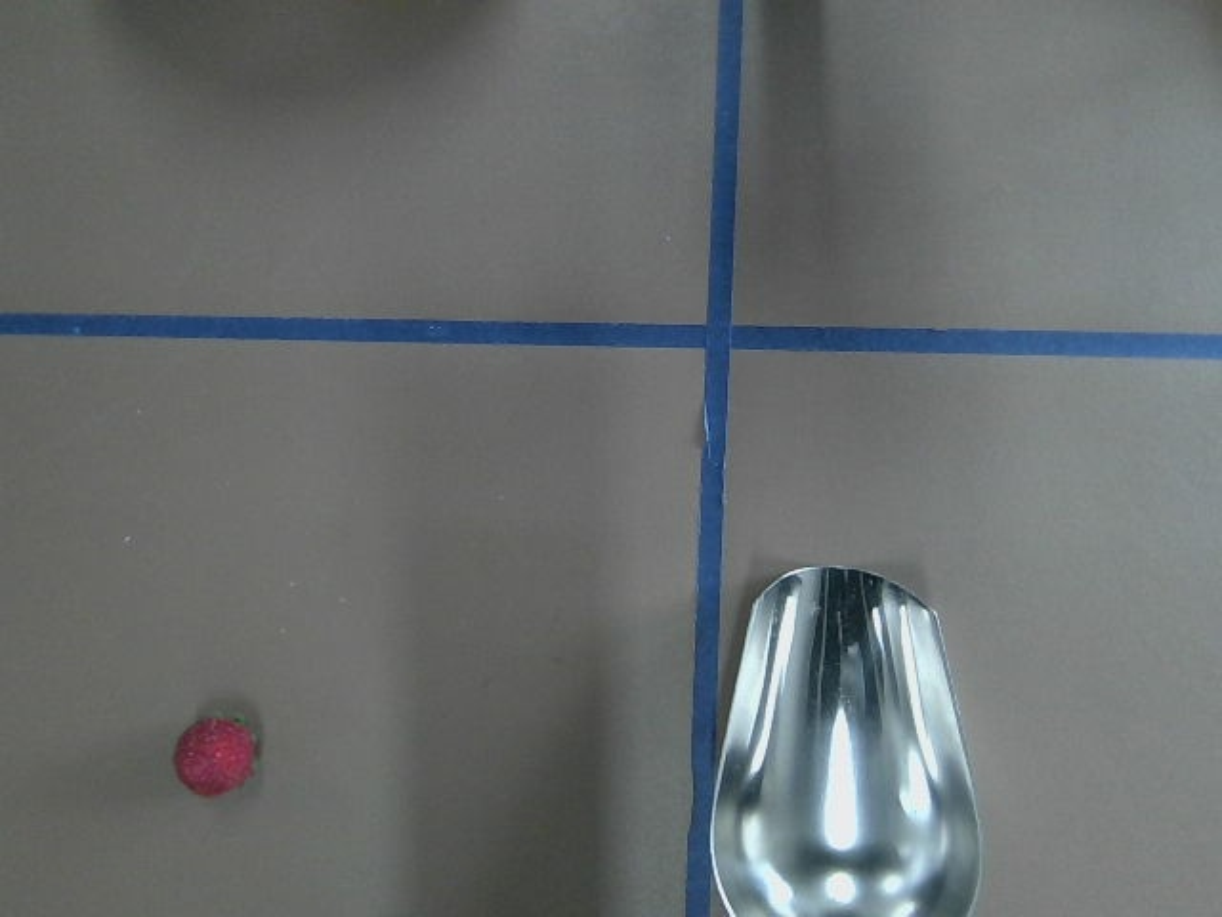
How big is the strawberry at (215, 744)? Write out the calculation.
True size ≈ 3.1 cm
Opposite edges: (215, 717), (215, 795)
Size in pixels = 795 - 717 = 78 px
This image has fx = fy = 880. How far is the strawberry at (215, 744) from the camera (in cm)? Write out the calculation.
Depth = focal length · true size / size in pixels = 880 · 3.1 / 78 = 35.0 cm
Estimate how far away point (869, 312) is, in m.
0.36
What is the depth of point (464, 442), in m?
0.38
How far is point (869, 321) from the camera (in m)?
0.36
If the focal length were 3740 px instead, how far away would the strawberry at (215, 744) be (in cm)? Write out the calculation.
Depth = focal length · true size / size in pixels = 3740 · 3.1 / 78 = 148.6 cm
